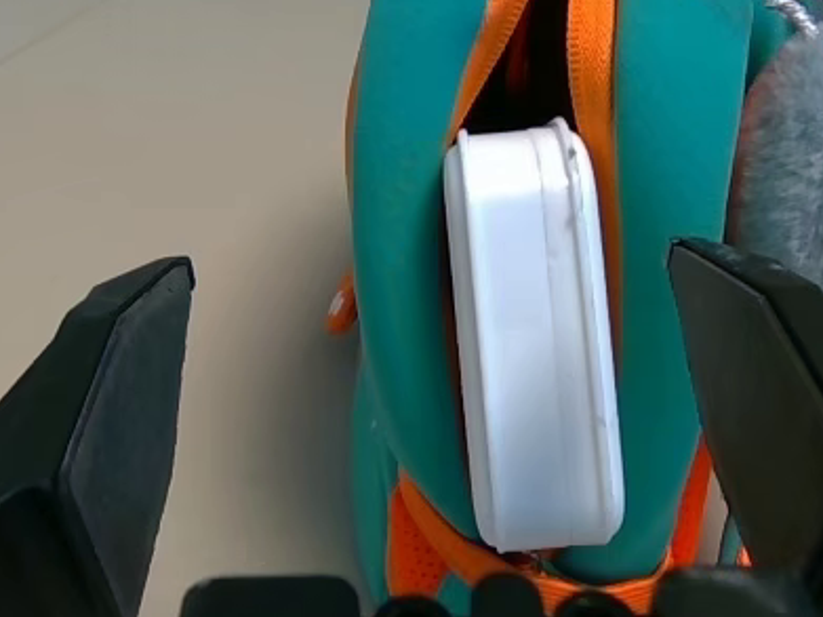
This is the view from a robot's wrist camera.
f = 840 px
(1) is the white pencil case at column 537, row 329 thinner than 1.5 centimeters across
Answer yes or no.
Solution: no
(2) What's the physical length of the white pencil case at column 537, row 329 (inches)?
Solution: 3.3 inches
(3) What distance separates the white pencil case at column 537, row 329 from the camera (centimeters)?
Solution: 15.7 centimeters
